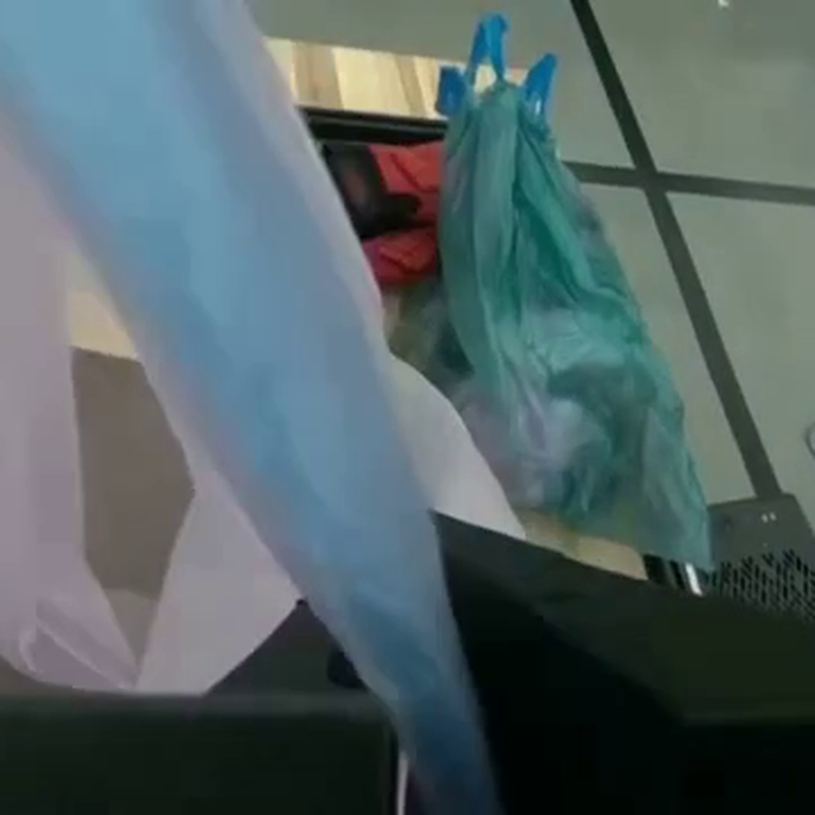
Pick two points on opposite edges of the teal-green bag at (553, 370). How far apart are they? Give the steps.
Real size ~ 36.5 cm
Opposite edges: (443, 71), (616, 540)
Size in pixels = sqrt((616 - 443)**2 + (540 - 71)**2) = 500 px
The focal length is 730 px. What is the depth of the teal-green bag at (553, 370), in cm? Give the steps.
Distance from the camera = focal length * real size / size in pixels = 730 * 36.5 / 500 = 53.3 cm
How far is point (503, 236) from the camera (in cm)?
50.8
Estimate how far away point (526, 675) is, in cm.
6.0
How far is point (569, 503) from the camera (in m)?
0.516
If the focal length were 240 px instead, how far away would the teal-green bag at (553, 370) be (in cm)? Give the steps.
Distance from the camera = focal length * real size / size in pixels = 240 * 36.5 / 500 = 17.5 cm
